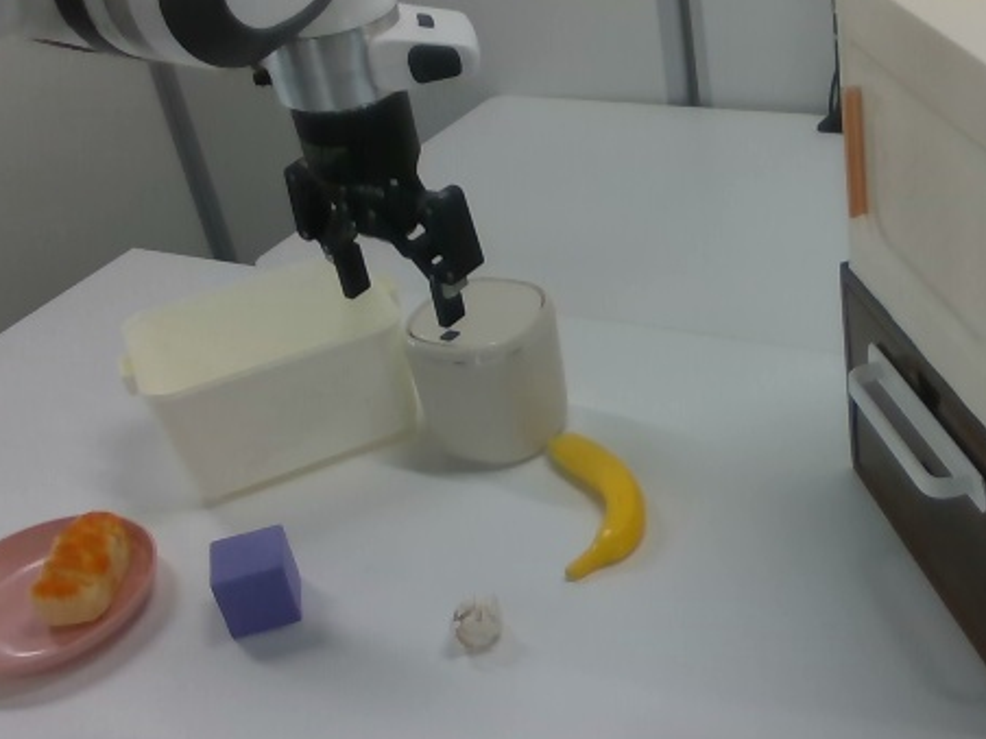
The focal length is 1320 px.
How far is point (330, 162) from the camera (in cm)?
84.3
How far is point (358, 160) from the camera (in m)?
0.84
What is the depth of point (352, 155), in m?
0.84
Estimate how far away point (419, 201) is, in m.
0.87
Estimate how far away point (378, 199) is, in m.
0.88
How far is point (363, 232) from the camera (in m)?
0.91
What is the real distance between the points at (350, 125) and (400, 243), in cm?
8.9
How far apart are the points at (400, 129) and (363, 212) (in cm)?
7.3
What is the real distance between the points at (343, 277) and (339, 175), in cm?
12.1
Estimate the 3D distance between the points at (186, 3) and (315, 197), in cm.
25.1
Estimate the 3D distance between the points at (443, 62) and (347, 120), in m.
0.07
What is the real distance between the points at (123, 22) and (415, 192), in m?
0.22
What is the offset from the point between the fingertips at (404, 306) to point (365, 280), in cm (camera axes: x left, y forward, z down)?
3.3, 2.3, -2.1
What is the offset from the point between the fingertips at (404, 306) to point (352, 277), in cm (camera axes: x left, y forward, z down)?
4.0, 1.1, -2.1
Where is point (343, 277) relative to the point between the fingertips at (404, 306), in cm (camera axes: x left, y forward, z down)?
4.5, 0.3, -2.1
